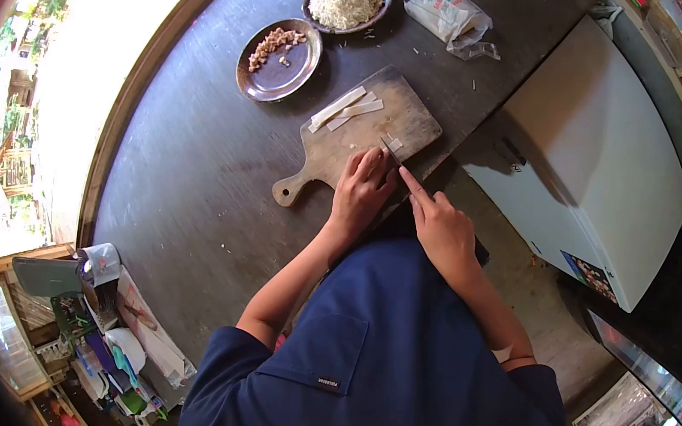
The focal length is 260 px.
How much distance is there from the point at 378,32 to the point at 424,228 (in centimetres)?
38.8

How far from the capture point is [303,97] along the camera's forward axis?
479 millimetres

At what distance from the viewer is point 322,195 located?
0.489 m

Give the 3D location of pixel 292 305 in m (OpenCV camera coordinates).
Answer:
(-0.086, 0.159, 0.430)

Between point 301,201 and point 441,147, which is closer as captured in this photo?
point 441,147

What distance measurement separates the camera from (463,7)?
349 mm

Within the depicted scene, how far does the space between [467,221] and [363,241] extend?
0.182 metres

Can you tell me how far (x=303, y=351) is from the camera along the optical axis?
241 millimetres

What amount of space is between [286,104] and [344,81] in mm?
124

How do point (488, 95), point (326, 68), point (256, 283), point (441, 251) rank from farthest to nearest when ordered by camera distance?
1. point (256, 283)
2. point (326, 68)
3. point (488, 95)
4. point (441, 251)

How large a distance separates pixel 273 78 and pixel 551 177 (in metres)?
0.680

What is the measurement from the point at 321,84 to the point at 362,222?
0.277 metres

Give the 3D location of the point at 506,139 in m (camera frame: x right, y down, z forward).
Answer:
(0.425, -0.191, 0.567)

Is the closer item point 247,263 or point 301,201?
point 301,201

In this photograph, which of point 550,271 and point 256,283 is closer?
point 256,283

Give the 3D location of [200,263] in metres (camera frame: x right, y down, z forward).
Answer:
(-0.356, 0.128, 0.589)

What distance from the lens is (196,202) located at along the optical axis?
1.883 ft

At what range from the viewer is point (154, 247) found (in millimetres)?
641

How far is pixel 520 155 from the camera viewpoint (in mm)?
558

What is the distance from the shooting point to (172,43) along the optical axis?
21.12 inches

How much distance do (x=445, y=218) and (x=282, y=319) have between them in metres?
0.313

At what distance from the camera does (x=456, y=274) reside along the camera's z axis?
13.38 inches

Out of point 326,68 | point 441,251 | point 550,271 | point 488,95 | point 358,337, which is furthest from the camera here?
point 550,271
